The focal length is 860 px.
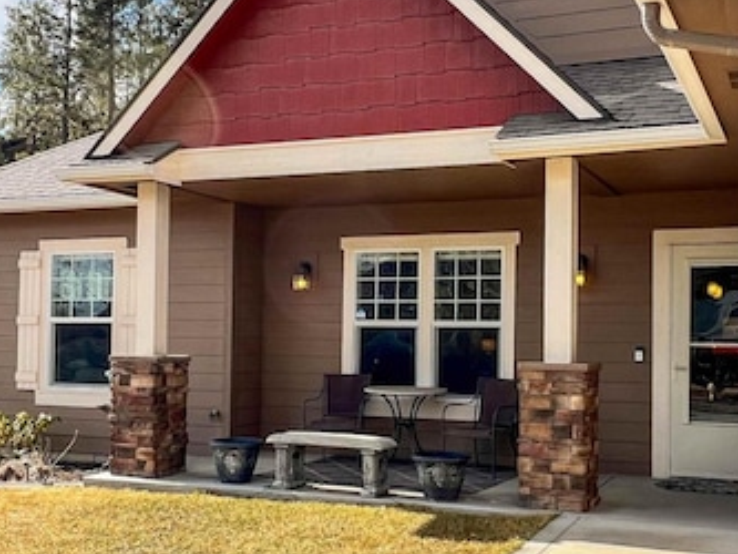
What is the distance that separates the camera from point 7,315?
10320 millimetres

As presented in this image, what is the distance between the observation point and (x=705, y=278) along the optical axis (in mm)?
7817

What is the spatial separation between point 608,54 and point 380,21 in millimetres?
2448

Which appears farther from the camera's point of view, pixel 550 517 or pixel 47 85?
pixel 47 85

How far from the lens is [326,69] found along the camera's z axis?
23.4ft

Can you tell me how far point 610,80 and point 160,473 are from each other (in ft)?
17.2

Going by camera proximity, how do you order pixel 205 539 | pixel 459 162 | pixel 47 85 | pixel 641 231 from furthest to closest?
pixel 47 85, pixel 641 231, pixel 459 162, pixel 205 539

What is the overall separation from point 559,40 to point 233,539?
18.4ft

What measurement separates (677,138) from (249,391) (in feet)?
17.6

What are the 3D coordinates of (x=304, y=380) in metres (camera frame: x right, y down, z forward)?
(-0.70, 1.13, 9.32)

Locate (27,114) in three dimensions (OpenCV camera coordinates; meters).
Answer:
(-10.49, -4.99, 26.91)

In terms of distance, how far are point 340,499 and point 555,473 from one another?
1711 mm

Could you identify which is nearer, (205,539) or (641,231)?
(205,539)

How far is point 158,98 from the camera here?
7.64 m

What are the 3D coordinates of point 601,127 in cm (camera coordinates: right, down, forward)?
(165, -106, 605)

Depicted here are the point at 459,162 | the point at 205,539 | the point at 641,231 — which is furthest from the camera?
the point at 641,231

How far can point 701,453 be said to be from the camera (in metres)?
7.69

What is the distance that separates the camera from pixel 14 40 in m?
26.6

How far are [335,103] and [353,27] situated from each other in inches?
24.7

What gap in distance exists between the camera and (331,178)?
7.56 metres

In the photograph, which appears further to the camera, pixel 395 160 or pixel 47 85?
pixel 47 85

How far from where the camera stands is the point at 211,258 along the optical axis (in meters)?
9.18

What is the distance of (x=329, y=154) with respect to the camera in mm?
7074
